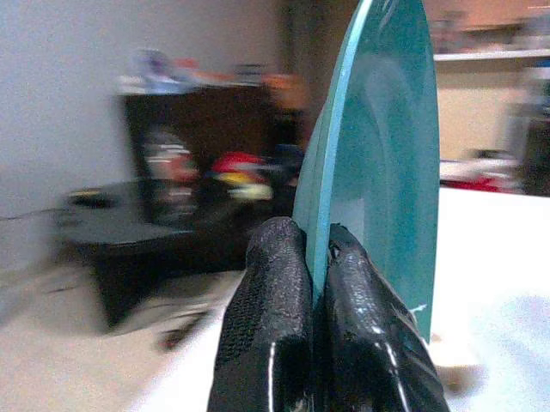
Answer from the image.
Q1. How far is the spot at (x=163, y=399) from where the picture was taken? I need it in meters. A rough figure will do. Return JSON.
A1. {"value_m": 0.29}

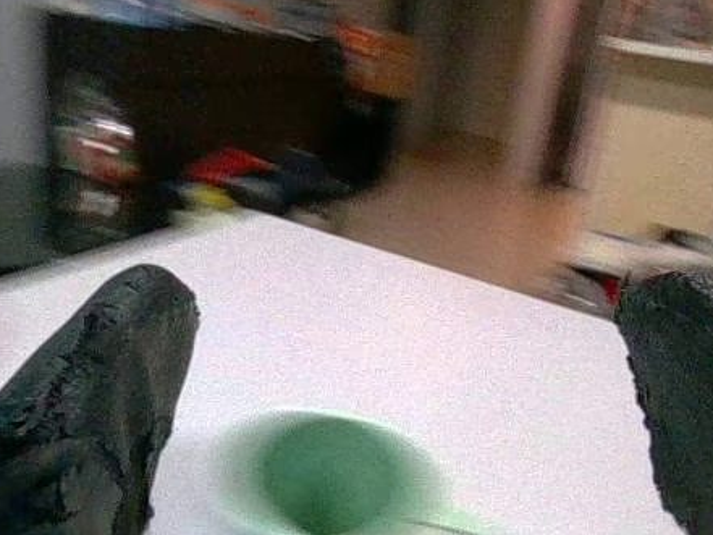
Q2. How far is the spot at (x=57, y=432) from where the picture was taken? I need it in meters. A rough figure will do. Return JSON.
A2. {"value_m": 0.06}

